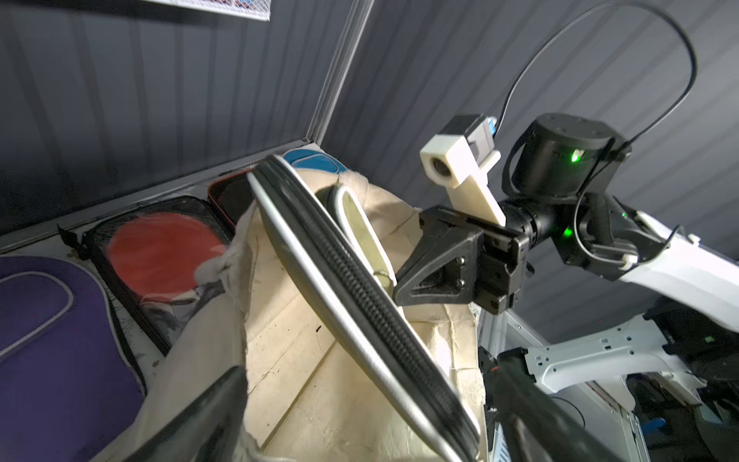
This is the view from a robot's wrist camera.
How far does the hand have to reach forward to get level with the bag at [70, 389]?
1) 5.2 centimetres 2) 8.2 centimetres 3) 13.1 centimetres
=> 3)
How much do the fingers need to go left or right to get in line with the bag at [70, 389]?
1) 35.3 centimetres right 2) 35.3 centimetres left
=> 2)
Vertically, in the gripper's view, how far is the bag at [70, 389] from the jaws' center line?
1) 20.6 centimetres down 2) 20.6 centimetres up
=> 1)
